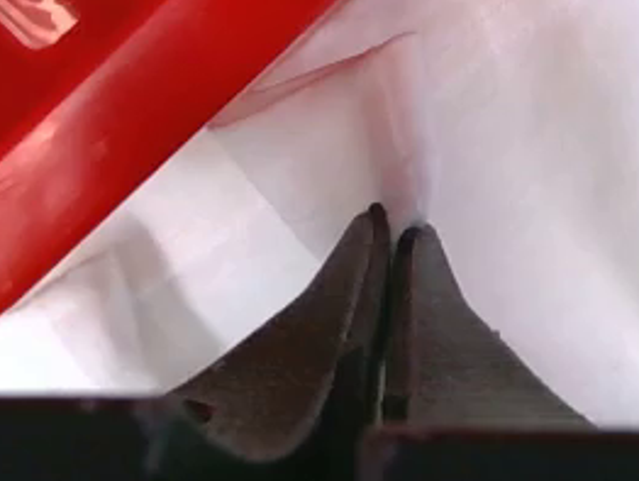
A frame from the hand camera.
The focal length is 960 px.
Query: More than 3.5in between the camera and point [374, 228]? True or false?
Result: True
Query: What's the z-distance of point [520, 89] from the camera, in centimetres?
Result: 18.0
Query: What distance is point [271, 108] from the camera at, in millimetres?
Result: 180
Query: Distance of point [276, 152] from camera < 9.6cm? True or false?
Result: False
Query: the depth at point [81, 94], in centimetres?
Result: 10.4
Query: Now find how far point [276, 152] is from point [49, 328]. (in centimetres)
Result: 5.4
